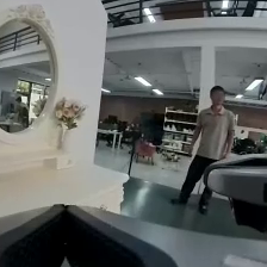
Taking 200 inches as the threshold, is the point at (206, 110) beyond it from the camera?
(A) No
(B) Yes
(A) No
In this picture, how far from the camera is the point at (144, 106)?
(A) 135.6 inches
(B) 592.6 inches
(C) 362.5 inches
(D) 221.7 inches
(D) 221.7 inches
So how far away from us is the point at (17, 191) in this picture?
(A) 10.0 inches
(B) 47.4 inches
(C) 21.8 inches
(C) 21.8 inches
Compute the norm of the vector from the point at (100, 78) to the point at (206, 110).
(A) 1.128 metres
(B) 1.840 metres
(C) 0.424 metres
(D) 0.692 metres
(B) 1.840 metres
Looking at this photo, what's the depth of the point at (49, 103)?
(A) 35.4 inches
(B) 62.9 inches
(A) 35.4 inches
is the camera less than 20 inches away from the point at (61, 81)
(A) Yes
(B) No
(B) No
